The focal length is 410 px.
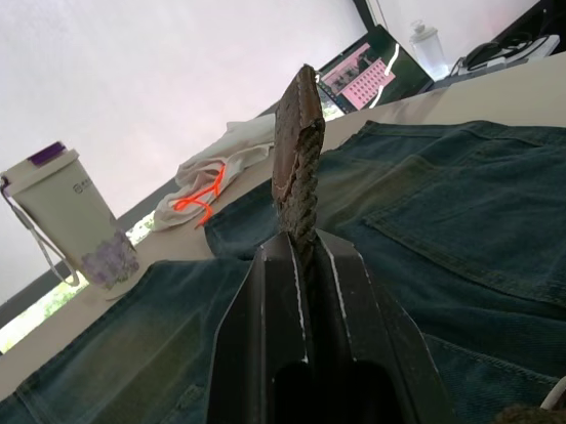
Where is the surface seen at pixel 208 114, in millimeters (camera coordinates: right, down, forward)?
(-173, -227, 937)

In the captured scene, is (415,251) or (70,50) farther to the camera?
(70,50)

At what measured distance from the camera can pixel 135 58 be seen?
0.85 meters

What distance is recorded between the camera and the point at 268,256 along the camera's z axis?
0.08 metres

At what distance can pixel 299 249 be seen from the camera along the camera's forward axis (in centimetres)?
8.3

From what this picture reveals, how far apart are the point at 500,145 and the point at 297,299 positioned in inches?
13.84

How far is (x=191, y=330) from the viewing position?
1.055 feet

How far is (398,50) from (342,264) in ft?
3.90

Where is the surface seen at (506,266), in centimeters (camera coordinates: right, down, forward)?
(12.7, 3.1, 23.1)

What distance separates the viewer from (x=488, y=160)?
0.35 metres

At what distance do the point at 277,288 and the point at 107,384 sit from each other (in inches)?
12.41

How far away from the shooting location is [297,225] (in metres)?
0.09

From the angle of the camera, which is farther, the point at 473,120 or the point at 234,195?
the point at 234,195

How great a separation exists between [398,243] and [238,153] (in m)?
0.44

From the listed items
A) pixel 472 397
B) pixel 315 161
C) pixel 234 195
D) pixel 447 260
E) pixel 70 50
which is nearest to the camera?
pixel 315 161

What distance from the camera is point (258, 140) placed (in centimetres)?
71.5

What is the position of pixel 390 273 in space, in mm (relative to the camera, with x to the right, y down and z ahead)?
(70, 41, 266)

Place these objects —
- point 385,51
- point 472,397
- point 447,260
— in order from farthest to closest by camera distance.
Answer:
point 385,51 → point 447,260 → point 472,397

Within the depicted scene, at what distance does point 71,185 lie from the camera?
0.44 metres

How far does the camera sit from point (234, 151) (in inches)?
27.51

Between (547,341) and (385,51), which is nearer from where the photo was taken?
(547,341)

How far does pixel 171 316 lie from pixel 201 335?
0.06 m

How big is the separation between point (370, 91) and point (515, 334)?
0.93 m
